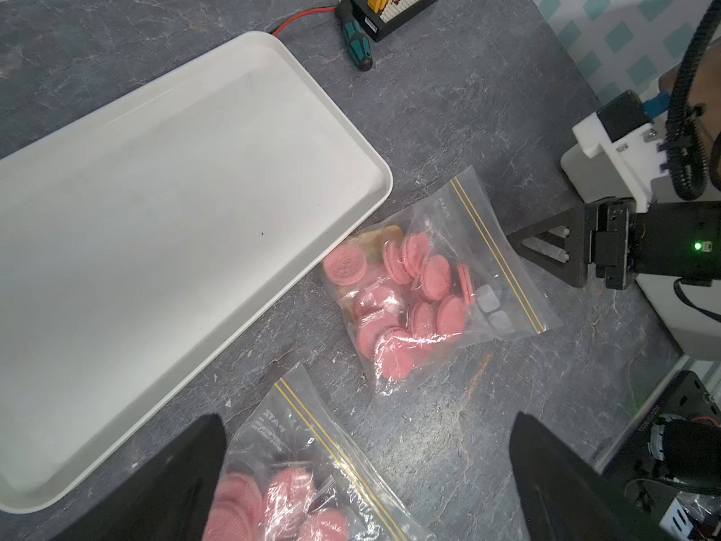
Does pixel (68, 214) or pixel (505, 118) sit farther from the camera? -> pixel (505, 118)
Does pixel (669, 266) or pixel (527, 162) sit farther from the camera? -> pixel (527, 162)
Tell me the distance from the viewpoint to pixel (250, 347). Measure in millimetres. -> 282 mm
